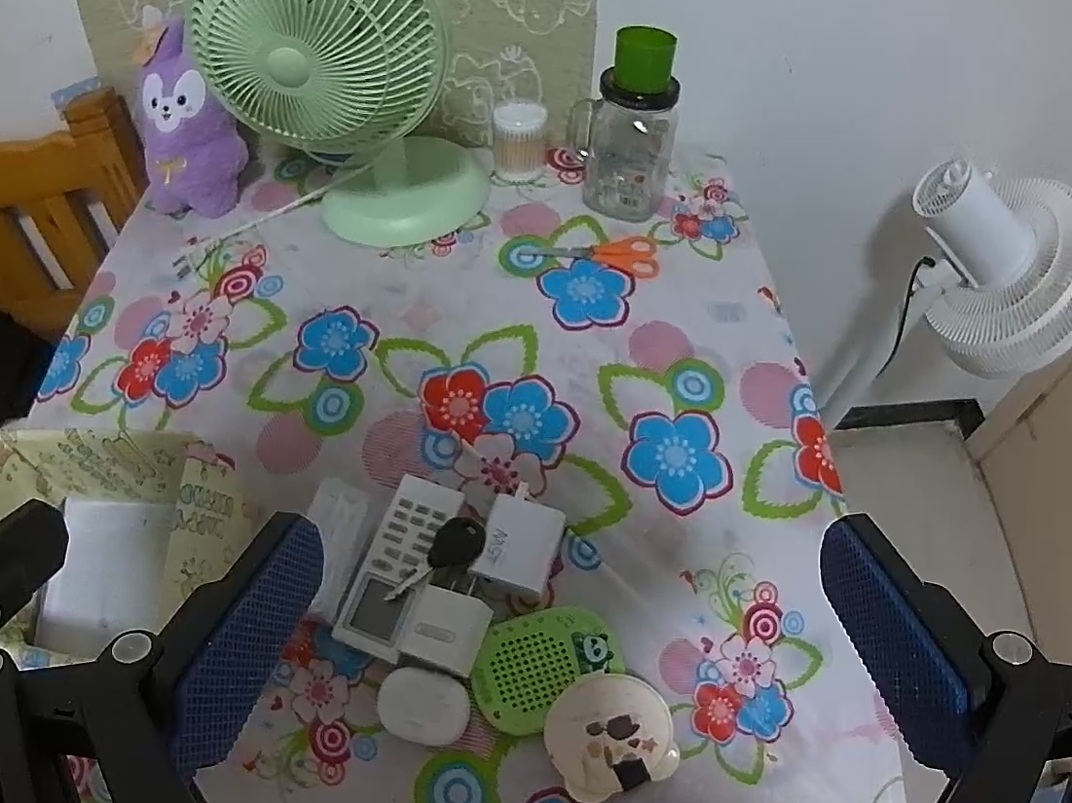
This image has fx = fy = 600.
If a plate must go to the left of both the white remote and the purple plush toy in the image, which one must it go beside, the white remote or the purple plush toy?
the purple plush toy

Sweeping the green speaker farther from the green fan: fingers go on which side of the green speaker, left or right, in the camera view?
left

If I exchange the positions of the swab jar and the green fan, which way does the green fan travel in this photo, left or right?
right

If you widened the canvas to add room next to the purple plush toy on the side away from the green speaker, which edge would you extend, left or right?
left

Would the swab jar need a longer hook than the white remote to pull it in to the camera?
yes

